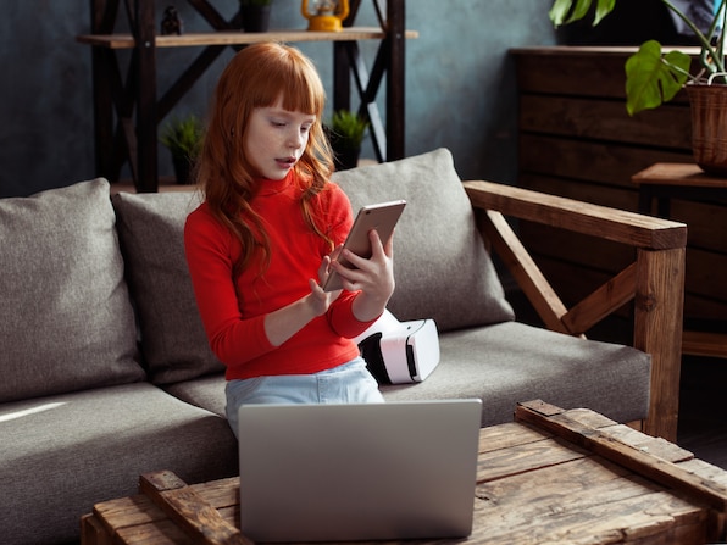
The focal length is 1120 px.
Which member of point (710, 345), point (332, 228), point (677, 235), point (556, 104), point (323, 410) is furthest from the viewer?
point (556, 104)

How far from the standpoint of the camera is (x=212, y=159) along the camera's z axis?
1.96m

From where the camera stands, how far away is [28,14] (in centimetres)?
339

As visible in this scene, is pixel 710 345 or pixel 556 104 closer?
pixel 710 345

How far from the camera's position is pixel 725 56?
367cm

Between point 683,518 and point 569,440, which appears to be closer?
point 683,518

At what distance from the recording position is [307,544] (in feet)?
4.72

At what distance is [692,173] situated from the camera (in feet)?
10.7

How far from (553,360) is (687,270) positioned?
5.44ft

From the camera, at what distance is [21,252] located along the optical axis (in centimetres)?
225

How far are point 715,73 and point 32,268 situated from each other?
1.96 metres

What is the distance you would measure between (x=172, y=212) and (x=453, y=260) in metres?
0.70

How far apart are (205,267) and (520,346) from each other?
94cm

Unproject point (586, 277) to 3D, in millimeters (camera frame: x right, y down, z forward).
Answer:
(868, 19, 4371)

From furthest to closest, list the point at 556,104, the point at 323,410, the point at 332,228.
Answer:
1. the point at 556,104
2. the point at 332,228
3. the point at 323,410

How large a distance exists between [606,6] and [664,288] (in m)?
1.10

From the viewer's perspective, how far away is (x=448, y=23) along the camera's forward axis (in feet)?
14.1

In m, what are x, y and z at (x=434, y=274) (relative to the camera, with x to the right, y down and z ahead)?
(0.17, 0.01, 2.68)

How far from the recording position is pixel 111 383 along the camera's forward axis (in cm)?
234

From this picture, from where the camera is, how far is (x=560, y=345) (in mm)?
2580

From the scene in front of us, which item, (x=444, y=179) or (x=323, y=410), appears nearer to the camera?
(x=323, y=410)

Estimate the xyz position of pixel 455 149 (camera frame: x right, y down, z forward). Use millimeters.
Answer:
(361, -484, 4396)

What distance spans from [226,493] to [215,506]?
0.05 meters
